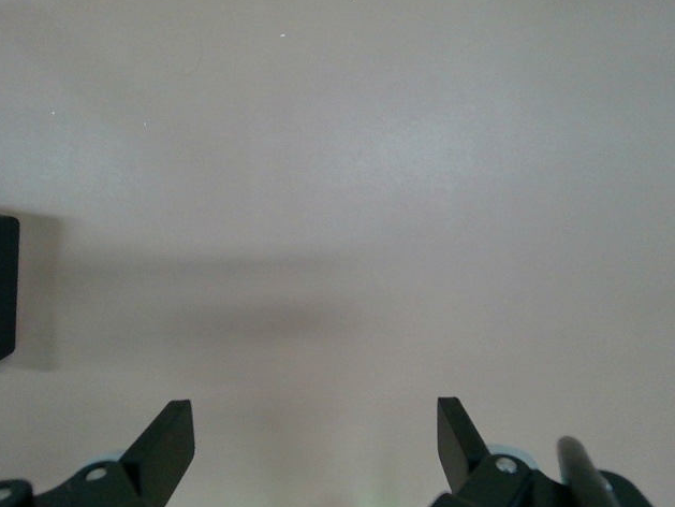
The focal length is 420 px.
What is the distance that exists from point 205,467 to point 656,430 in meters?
0.741

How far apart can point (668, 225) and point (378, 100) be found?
473 millimetres

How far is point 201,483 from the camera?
701mm

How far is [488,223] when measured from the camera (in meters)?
0.622

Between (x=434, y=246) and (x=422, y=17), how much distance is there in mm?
329

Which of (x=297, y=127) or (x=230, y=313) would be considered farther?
(x=230, y=313)

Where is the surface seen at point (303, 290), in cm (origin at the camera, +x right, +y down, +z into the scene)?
(-5.3, 5.7, 64.7)

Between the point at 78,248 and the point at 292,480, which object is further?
the point at 292,480

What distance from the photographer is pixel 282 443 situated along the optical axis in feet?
2.247

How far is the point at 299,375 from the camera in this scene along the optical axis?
667 millimetres

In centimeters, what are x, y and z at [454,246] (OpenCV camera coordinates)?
(17.8, -1.1, 62.9)

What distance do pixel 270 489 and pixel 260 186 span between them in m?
0.504

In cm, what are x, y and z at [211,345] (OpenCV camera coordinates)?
(-20.1, 14.7, 66.6)

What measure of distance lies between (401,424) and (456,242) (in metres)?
0.309

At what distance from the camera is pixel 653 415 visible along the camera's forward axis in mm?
654

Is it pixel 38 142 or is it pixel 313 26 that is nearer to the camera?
pixel 313 26

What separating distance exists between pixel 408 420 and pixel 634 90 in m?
0.601

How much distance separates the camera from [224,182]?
0.629m

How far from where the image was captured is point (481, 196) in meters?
0.617

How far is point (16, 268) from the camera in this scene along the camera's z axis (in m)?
0.652

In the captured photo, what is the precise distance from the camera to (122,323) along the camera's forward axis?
66.7 cm
